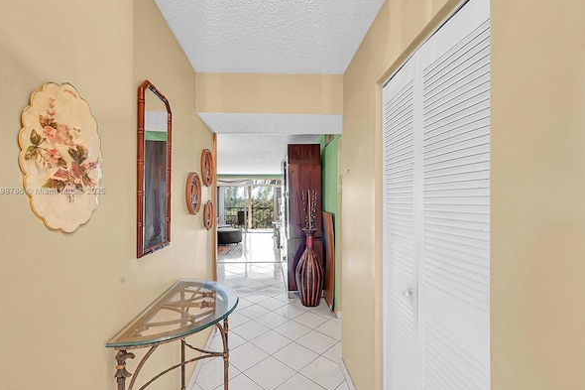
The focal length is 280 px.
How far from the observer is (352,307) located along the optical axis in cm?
212

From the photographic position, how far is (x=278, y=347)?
274 centimetres

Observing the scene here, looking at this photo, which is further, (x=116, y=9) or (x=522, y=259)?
(x=116, y=9)

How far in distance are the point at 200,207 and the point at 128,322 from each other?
1.29 meters

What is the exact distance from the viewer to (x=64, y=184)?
857 mm

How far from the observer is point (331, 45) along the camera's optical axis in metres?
1.86

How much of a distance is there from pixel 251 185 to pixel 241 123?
725 cm

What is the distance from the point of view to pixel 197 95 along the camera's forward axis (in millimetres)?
2272

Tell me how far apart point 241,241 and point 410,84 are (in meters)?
8.15

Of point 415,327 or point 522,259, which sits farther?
point 415,327

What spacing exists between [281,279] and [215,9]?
4322 millimetres

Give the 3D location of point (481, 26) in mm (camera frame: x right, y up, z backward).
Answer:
(571, 509, -846)

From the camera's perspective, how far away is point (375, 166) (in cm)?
163

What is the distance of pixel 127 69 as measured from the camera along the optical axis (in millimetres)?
1224

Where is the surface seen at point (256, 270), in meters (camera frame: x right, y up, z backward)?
(-0.72, -1.50, -5.66)

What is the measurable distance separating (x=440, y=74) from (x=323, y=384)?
2.25 meters

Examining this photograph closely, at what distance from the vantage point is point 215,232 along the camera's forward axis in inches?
125

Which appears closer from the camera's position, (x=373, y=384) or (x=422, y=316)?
(x=422, y=316)

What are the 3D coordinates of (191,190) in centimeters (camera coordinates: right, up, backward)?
(-75, 4, -212)

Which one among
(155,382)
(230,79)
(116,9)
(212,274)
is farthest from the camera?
(212,274)

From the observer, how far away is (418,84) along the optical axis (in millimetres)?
1217

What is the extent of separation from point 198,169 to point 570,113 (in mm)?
2286

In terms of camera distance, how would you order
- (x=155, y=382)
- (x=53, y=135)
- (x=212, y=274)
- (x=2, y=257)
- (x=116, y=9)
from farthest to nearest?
1. (x=212, y=274)
2. (x=155, y=382)
3. (x=116, y=9)
4. (x=53, y=135)
5. (x=2, y=257)
